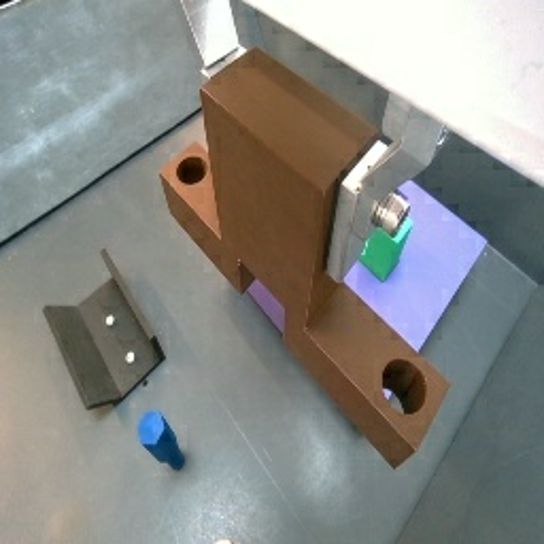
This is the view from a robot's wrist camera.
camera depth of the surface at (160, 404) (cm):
37
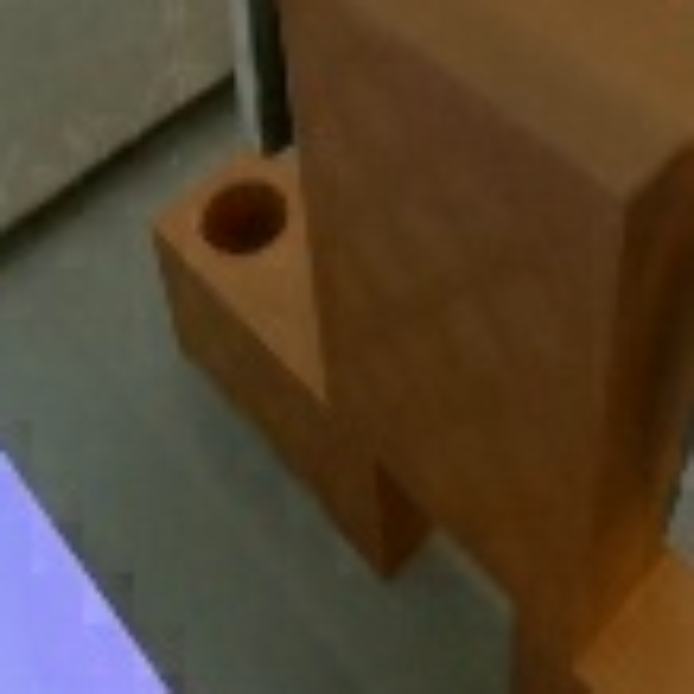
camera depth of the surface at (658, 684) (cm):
15
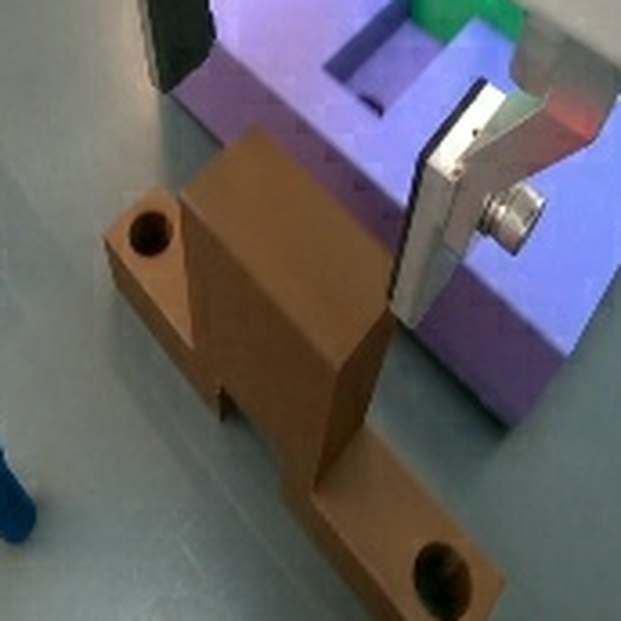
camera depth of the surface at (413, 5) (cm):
29
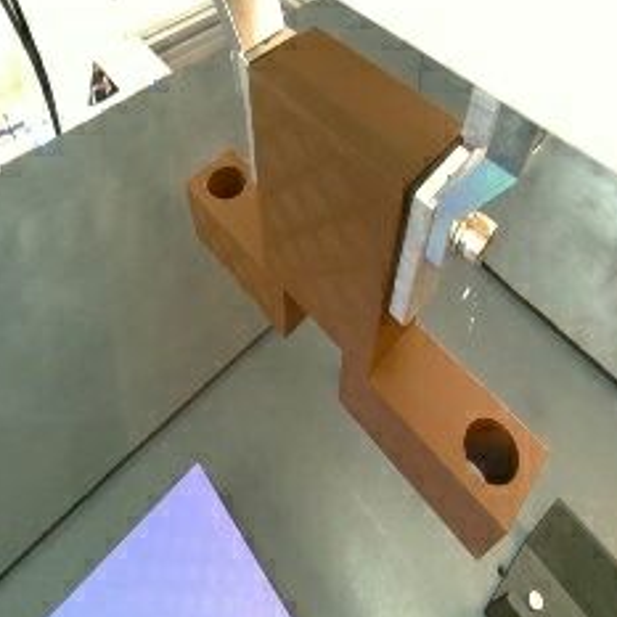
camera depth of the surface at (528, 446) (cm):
16
